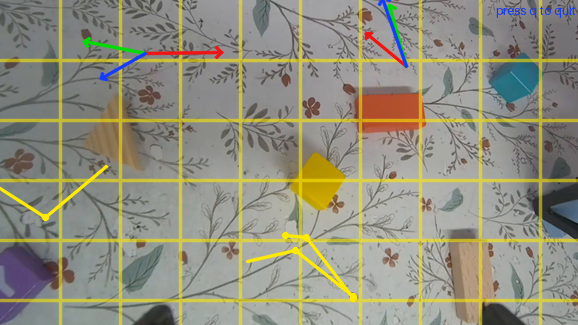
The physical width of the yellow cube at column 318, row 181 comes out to 0.031m.
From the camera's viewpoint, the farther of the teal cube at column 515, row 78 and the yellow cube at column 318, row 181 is the teal cube.
